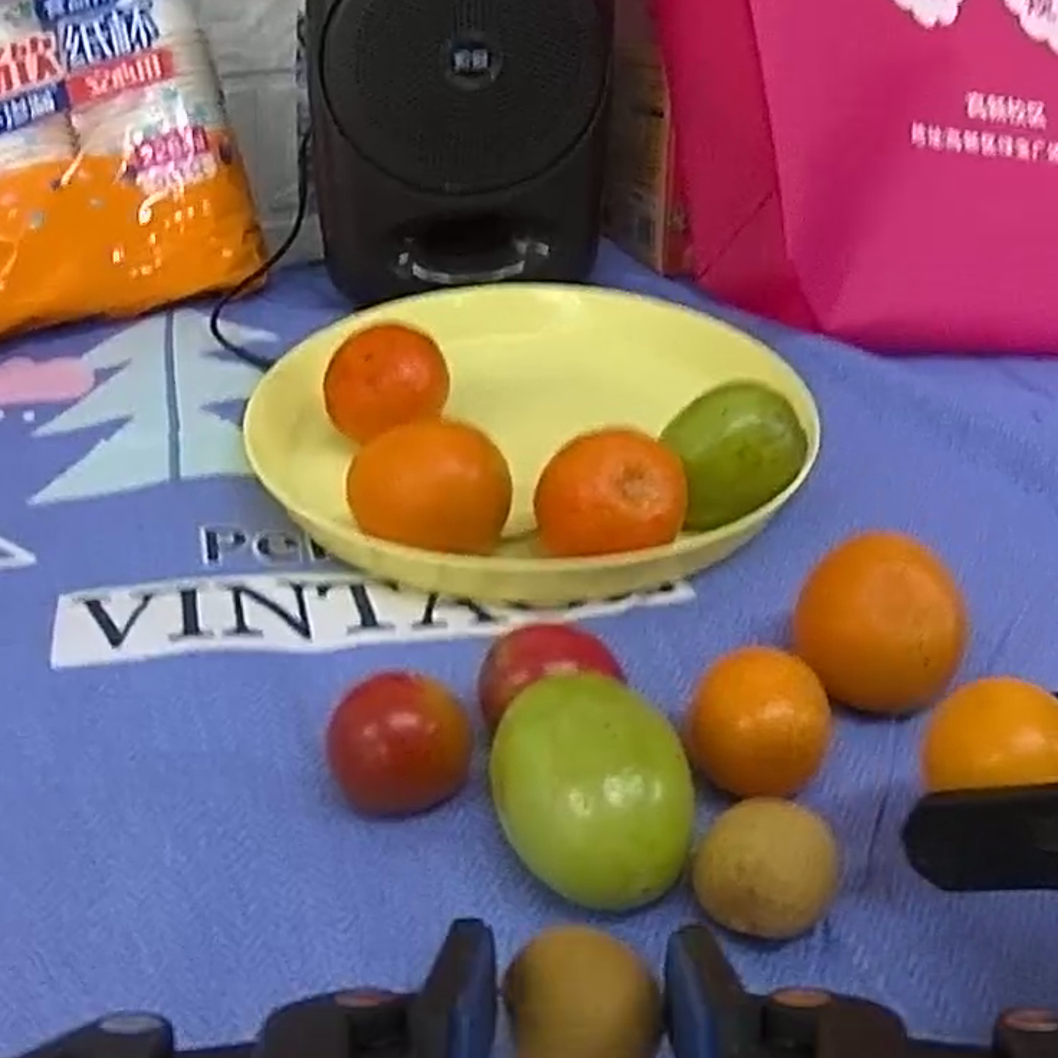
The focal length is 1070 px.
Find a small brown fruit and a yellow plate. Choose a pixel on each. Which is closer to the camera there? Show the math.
Small brown fruit: at (578, 1011), depth: about 13.8 cm
Yellow plate: at (726, 344), depth: about 37.9 cm
Compare the depths: 13.8 < 37.9
Closer: small brown fruit
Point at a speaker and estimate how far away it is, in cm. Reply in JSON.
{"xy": [457, 49], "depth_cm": 37.6}
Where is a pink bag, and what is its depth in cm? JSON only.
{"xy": [945, 28], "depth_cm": 40.0}
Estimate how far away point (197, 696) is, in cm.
24.3
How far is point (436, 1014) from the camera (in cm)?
11.1
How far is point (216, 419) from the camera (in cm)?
35.7
